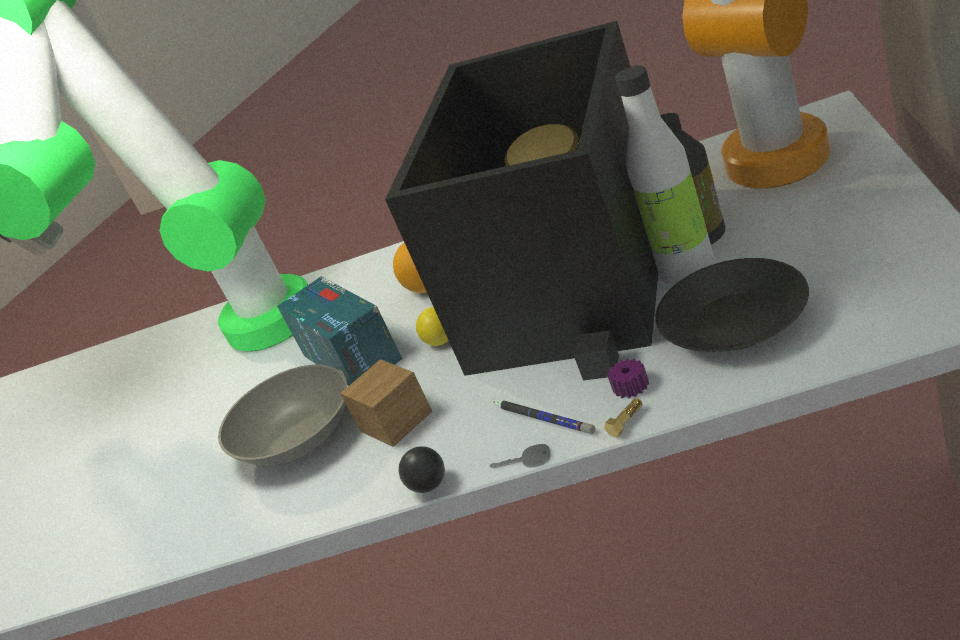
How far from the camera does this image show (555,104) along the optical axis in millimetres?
1272

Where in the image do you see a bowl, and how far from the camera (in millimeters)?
(284, 416), 1206 millimeters

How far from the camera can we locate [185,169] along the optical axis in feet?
4.119

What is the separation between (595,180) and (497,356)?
23.4 centimetres

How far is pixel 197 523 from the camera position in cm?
111.4

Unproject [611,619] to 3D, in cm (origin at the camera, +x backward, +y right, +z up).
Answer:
(-173.1, 20.5, -46.7)

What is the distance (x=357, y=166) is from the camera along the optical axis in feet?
11.560

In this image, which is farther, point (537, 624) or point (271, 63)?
point (271, 63)

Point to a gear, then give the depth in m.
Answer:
(628,378), 1.032 m

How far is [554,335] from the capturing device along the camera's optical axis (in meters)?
1.107

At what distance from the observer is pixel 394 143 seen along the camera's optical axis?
3571 millimetres

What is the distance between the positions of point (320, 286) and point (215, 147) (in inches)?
119.45

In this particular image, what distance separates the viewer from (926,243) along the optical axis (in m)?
1.074

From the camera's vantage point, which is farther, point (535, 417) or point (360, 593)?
point (360, 593)

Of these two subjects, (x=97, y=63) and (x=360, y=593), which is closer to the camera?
(x=97, y=63)

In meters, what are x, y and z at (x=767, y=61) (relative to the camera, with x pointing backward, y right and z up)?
(-1.187, 0.307, 0.276)

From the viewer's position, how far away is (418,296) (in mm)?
1326

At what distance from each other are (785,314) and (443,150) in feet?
1.294

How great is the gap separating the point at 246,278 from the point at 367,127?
8.264ft
